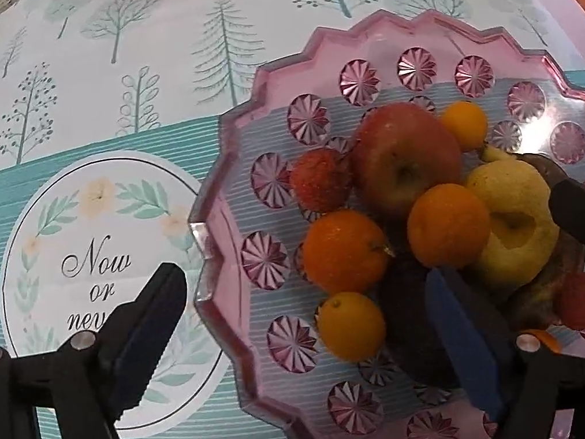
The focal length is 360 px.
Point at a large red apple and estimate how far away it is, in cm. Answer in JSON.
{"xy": [405, 152], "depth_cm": 17.1}
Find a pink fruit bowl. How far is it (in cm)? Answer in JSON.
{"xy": [360, 423], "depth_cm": 12.7}
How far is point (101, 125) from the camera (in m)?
0.258
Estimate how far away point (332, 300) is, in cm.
14.9
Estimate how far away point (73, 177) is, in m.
0.237
